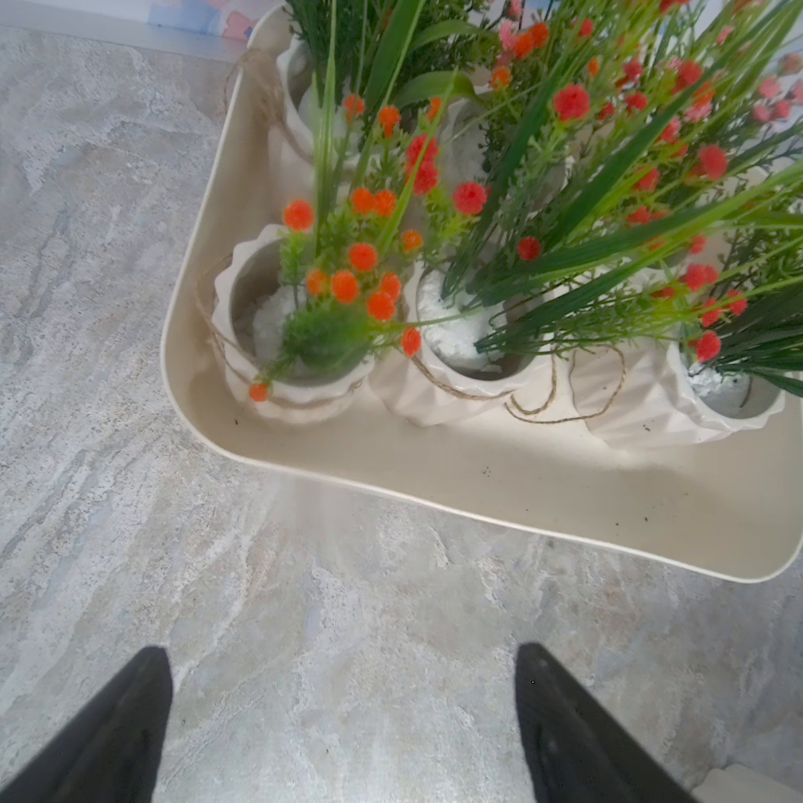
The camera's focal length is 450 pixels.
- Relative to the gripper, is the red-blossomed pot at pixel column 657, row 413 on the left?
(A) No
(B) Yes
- A
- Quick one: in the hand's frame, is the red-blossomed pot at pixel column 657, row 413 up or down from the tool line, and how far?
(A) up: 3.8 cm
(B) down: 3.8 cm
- B
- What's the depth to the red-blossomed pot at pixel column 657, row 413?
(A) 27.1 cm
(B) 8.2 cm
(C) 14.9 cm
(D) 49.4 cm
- A
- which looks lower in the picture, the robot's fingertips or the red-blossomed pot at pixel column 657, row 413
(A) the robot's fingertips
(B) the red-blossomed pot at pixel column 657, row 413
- A
